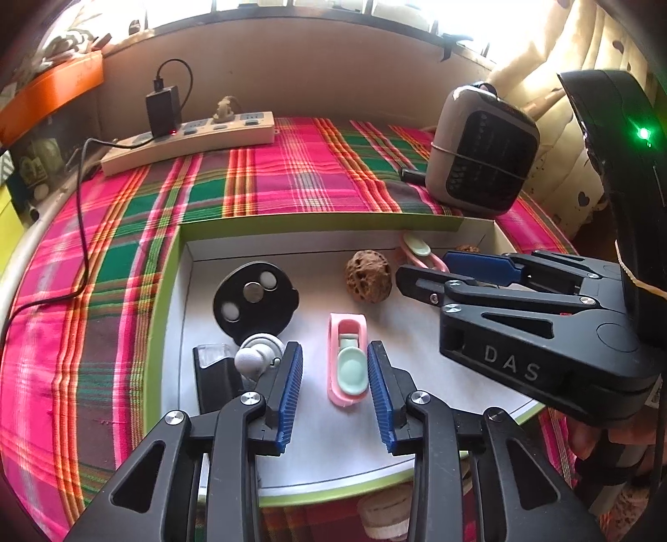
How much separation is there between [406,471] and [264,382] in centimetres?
6.7

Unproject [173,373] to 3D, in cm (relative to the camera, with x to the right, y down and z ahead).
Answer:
(-8.2, 4.6, 10.7)

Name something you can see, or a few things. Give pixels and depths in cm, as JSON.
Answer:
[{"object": "white tray", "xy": [340, 447], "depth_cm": 10.7}, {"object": "small white knob", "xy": [257, 359], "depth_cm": 10.3}, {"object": "black disc", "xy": [255, 298], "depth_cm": 12.3}]

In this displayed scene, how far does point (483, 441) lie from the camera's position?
0.193ft

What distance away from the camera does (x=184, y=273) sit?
14.0cm

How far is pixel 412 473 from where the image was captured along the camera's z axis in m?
0.076

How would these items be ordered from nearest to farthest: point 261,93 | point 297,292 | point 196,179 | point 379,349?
1. point 379,349
2. point 297,292
3. point 196,179
4. point 261,93

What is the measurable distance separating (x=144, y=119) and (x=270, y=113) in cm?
28.5

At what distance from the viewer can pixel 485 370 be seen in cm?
7.0

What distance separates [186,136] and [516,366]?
1.200 feet

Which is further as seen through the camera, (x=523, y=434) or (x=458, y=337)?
(x=458, y=337)

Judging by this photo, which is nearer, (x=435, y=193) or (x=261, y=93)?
(x=435, y=193)

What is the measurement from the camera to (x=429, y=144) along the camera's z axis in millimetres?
377

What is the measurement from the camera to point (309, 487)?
0.091m

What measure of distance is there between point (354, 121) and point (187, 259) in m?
0.385

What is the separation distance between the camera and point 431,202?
0.248m

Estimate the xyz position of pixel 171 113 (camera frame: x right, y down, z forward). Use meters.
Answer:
(-0.205, -0.217, 0.224)

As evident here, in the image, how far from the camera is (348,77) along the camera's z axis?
360 millimetres
